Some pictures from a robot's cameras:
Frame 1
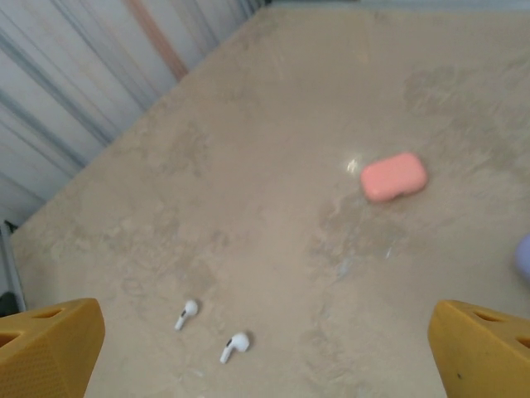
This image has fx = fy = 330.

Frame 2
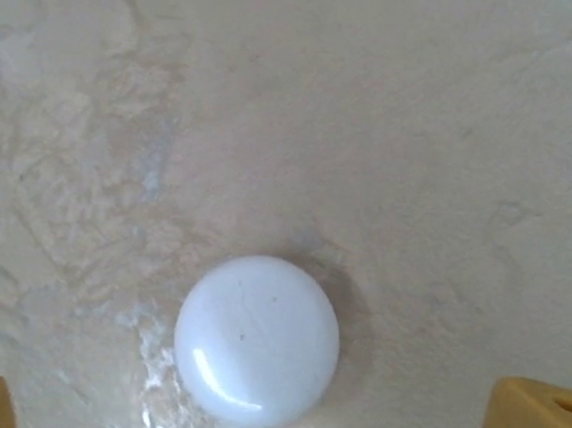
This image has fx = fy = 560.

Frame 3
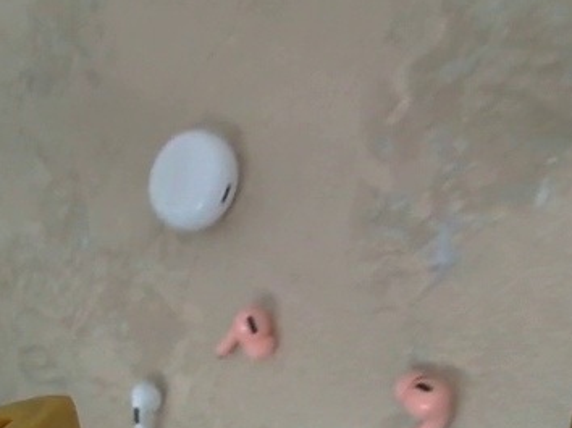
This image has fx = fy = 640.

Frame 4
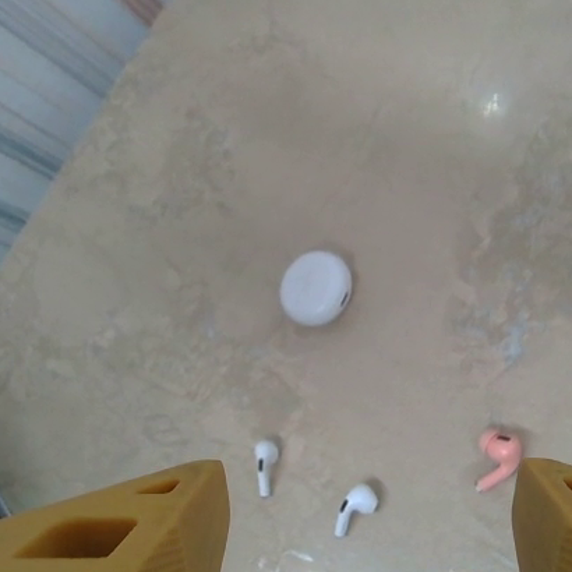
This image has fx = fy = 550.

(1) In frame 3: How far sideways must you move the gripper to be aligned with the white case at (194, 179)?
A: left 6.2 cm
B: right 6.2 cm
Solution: A
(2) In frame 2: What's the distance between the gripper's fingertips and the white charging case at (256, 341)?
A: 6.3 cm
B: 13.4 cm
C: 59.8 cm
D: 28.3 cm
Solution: A
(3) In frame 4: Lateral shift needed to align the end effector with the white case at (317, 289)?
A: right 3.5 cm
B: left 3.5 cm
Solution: B
